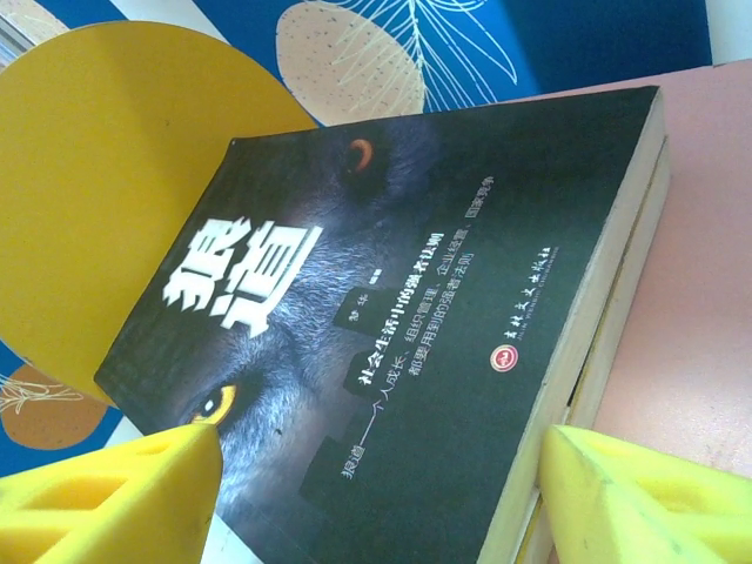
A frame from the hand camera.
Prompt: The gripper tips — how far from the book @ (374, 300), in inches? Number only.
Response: 2

